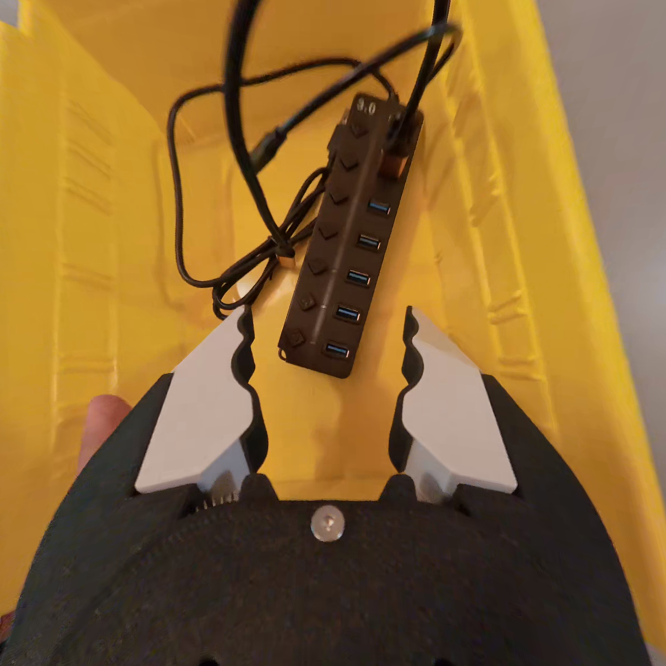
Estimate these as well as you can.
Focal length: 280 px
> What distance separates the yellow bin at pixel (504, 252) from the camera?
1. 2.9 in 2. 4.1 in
2.
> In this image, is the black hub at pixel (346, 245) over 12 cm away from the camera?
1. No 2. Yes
2.
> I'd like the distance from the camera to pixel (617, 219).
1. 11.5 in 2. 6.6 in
2.
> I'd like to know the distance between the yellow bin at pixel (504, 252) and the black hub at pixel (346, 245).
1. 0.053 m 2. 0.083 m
2.
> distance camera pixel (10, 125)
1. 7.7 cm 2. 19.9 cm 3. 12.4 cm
3.
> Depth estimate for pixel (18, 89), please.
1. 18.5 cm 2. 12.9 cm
2.
